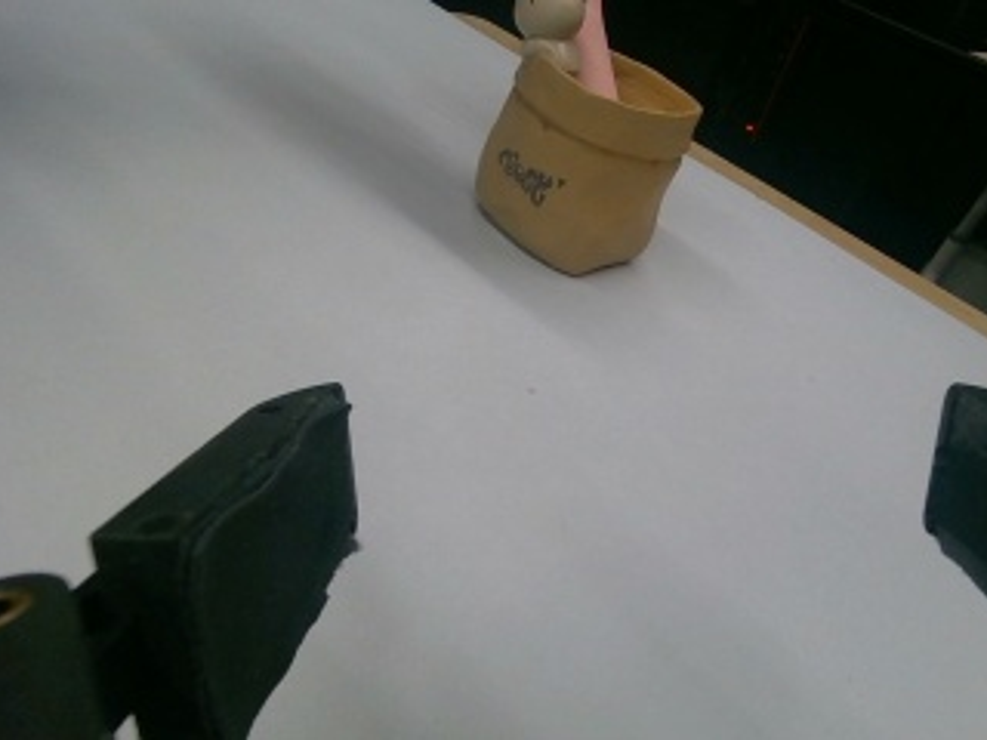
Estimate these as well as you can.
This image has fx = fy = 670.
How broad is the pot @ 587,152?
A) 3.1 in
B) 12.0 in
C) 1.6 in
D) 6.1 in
A
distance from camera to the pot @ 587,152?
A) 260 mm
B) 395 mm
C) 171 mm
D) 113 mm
A
